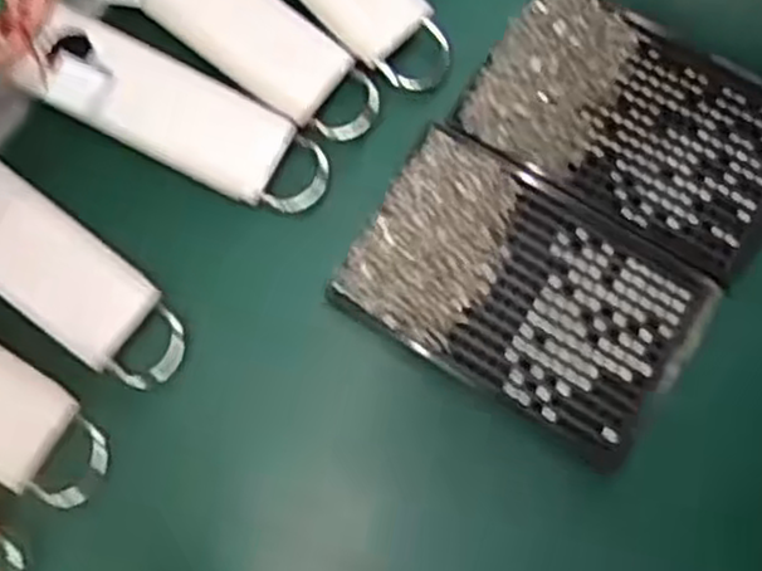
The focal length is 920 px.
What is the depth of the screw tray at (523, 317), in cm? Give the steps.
Edges: (379, 207), (670, 385)
Real size ≈ 13.9 cm
Size in pixels = √((670 − 379)² + (385 − 207)²) = 341 px
Depth = focal length × real size ÷ size in pixels = 920 × 13.9 ÷ 341 = 37.5 cm
